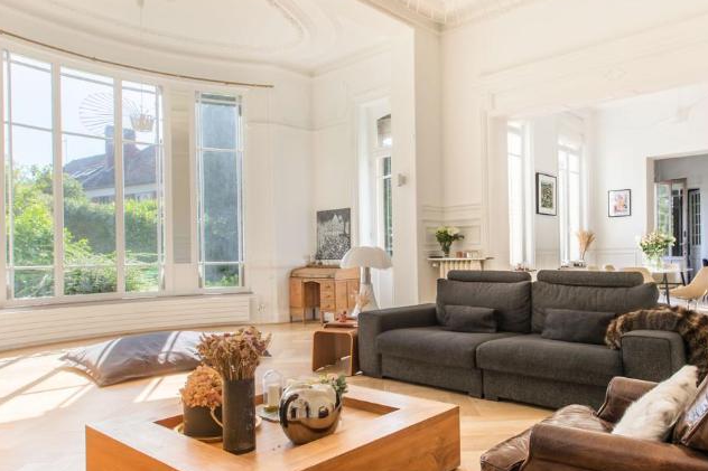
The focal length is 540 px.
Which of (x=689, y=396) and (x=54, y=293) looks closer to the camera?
(x=689, y=396)

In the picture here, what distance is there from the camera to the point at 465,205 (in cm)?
689

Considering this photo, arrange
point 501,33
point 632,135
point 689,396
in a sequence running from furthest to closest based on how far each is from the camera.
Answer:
point 632,135
point 501,33
point 689,396

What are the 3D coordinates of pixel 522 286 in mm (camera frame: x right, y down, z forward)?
(1395, 425, 4309)

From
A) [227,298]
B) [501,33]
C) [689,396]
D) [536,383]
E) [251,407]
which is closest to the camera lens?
[689,396]

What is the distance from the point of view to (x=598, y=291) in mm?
3815

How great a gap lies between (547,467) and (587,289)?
276 cm

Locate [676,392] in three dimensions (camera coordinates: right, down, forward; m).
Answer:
(1.02, 0.50, 1.57)

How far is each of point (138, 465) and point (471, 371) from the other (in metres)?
2.39

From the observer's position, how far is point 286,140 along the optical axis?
28.9 feet

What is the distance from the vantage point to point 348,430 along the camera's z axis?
7.70 feet

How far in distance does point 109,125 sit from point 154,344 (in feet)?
12.0

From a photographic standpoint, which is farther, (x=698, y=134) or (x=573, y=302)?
(x=698, y=134)

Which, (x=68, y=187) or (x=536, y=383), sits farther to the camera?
(x=68, y=187)

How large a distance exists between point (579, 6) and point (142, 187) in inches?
242

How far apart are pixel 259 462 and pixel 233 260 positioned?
6.76m

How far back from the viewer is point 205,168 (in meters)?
8.53

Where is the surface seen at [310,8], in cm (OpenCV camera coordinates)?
(-47, -269, 678)

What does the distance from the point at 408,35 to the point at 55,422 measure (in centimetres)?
557

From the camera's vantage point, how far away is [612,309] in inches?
144

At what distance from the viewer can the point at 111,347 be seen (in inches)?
217

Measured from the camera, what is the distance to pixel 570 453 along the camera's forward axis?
1.39 m

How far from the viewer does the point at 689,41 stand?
491 centimetres
